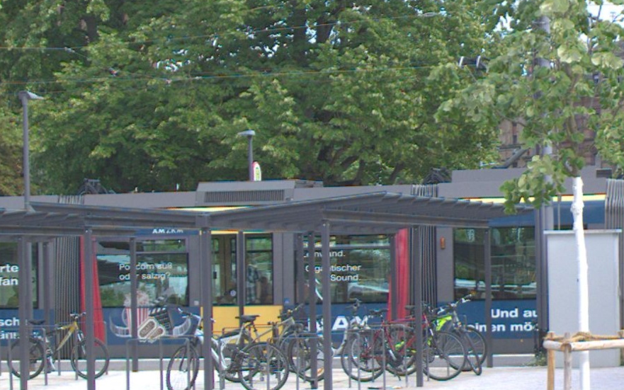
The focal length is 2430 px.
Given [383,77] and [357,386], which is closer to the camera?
[357,386]

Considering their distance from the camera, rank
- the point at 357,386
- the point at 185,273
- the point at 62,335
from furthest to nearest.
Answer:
the point at 185,273
the point at 62,335
the point at 357,386

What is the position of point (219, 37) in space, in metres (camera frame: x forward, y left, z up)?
(77.33, 2.95, 4.97)

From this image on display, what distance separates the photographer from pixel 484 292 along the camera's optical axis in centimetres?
3541

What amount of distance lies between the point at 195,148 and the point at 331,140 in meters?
4.19

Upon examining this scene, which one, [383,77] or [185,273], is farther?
[383,77]

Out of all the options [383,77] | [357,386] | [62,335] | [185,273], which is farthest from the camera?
[383,77]

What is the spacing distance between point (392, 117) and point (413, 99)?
1369mm

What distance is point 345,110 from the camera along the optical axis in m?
78.3

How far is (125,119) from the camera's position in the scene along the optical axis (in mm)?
74345

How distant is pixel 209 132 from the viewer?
73.7 metres

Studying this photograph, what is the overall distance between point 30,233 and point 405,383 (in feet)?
23.8

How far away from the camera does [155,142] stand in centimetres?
7516

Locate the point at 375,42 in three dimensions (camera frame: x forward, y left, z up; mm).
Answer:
(76213, -1991, 4741)

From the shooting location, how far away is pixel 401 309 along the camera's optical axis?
34607 millimetres

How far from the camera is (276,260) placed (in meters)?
42.6

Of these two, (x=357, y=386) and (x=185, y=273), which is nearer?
(x=357, y=386)

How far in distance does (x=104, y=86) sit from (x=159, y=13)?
382 cm

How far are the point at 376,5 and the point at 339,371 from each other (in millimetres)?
45835

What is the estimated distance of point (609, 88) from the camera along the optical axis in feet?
68.5

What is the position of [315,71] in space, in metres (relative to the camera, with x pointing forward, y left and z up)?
(73.19, -0.12, 3.68)

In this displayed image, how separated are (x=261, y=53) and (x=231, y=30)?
292 cm

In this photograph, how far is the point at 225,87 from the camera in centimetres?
7417
